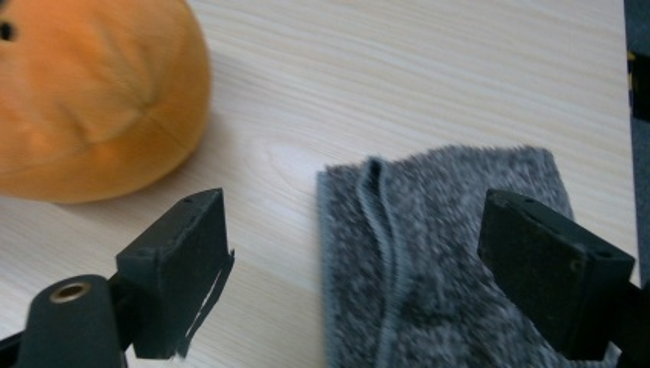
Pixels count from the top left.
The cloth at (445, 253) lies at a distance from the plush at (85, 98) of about 6.4 inches.
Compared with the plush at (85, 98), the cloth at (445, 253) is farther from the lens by 0.9 inches.
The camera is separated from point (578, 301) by 2.5 inches.
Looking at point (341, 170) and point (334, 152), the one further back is point (334, 152).
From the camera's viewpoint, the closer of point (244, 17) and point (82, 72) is point (82, 72).
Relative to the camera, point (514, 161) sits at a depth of 7.3 inches.
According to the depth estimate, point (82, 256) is 6.6 inches from the camera.
